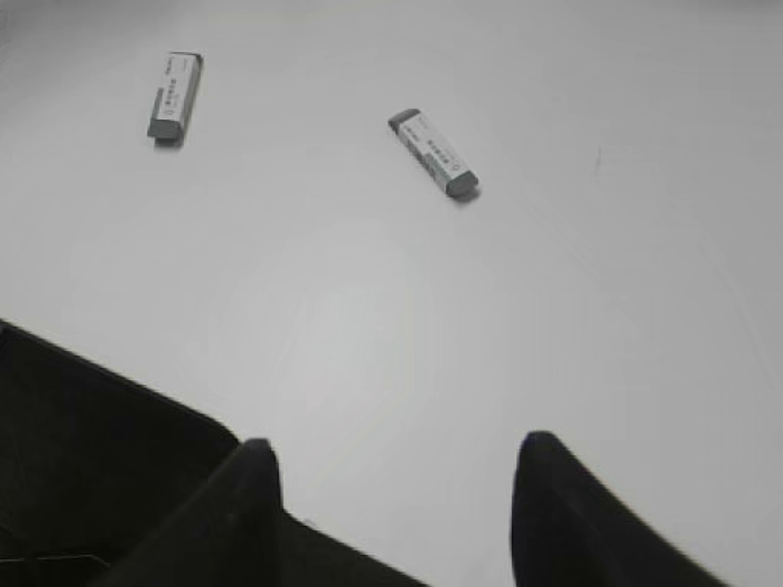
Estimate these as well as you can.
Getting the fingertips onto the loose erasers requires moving 0.113 m to the left, 0.025 m up and 0.325 m forward.
